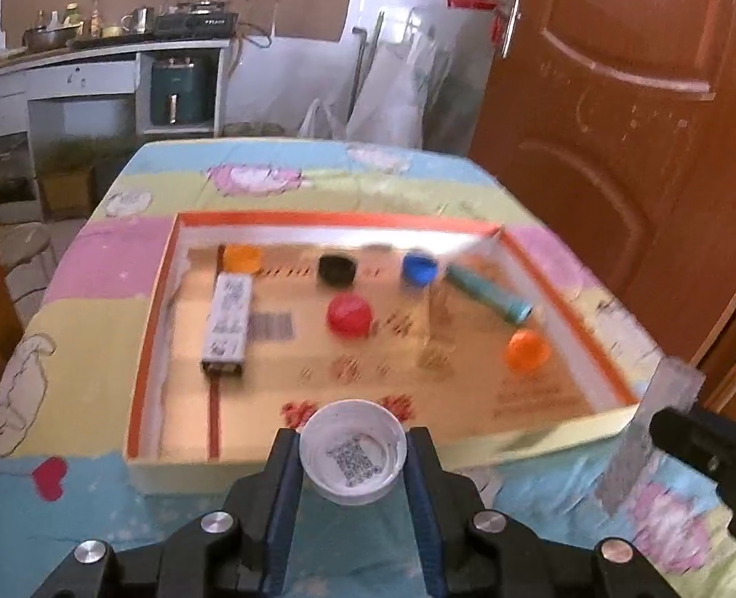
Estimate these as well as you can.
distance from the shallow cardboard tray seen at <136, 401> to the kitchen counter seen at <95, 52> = 63.4 inches
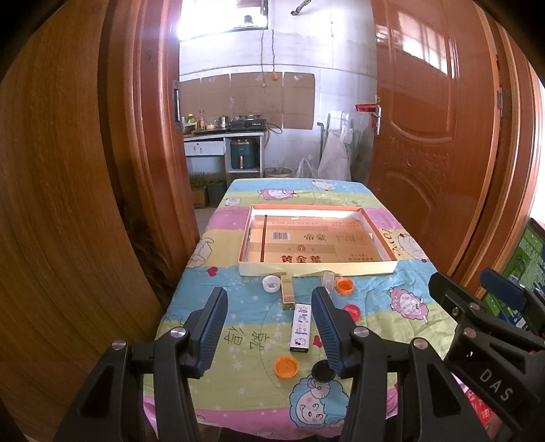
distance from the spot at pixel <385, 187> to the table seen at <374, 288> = 34.7 inches
